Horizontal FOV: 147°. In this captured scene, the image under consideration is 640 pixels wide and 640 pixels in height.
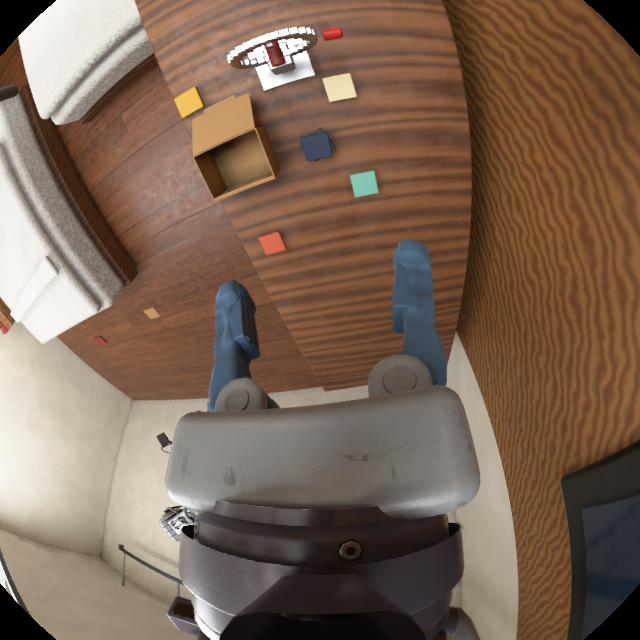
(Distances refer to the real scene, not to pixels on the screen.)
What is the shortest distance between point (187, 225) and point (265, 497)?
1.68 meters

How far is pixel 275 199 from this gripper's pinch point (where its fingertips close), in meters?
0.55

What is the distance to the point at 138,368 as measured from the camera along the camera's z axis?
2.63 meters

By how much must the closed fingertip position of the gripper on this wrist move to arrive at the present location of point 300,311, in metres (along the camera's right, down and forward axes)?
(-0.068, -0.008, 0.756)

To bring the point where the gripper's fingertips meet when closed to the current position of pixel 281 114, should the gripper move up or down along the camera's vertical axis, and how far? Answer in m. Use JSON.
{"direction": "up", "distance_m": 0.438}

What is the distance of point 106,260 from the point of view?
1268 mm

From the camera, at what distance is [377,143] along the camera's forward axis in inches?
18.68

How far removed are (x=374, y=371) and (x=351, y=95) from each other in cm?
59.1

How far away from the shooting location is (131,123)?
0.80 meters

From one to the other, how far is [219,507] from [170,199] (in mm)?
1660

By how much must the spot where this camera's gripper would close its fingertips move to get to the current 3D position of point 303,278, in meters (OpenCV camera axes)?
(-0.051, -0.108, 0.651)

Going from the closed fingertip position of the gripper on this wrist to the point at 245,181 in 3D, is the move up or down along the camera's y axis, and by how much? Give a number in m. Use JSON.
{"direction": "up", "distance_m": 0.320}

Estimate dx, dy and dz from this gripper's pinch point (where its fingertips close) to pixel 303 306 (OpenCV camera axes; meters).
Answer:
(-0.056, -0.025, 0.739)

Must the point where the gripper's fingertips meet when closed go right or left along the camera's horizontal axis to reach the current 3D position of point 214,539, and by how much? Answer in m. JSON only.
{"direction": "left", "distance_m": 0.018}

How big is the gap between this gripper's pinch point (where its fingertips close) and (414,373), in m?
0.07

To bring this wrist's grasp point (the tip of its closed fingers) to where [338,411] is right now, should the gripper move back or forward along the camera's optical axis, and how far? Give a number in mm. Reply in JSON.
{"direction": "back", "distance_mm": 73}

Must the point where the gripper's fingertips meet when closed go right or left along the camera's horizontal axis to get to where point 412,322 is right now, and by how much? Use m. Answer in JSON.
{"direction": "right", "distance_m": 0.031}

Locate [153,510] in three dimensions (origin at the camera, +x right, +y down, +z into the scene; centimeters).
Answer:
(-216.5, 247.8, 205.3)

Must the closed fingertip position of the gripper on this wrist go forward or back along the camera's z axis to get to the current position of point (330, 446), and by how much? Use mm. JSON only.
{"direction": "back", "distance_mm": 78}

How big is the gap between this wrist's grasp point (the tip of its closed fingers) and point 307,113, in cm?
53.3
